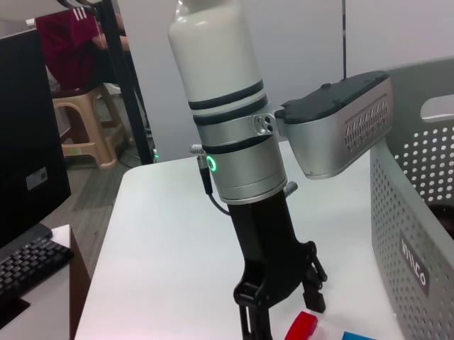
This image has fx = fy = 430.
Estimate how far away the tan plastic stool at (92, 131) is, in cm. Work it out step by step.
True size ≈ 42.4 cm
Endpoints: (84, 90), (99, 167)
Size in the image = √((99 − 84)² + (167 − 90)²) = 78 px
Distance from the camera = focal length × true size ÷ size in the image = 430 × 42.4 ÷ 78 = 233.7 cm
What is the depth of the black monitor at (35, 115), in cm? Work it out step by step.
True size ≈ 36.2 cm
Endpoints: (35, 30), (35, 224)
Size in the image = 224 − 30 = 194 px
Distance from the camera = focal length × true size ÷ size in the image = 430 × 36.2 ÷ 194 = 80.2 cm
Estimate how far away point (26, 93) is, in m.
0.75
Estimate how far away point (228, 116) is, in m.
0.28
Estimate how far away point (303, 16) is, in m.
0.76
